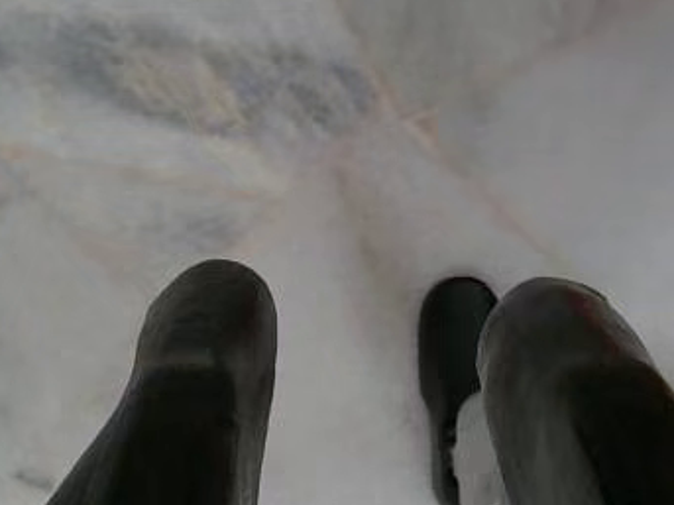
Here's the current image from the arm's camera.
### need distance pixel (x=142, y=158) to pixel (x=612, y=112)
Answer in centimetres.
38.8 cm.

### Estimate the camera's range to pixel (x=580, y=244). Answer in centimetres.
65.7 cm.

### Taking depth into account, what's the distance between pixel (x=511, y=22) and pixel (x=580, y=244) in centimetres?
18.9 cm.

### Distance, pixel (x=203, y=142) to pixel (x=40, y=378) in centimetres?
24.6 cm.

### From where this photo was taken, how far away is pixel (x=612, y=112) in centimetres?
65.5 cm.

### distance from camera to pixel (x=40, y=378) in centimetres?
67.7 cm.

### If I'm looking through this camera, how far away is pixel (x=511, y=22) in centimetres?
65.6 cm.

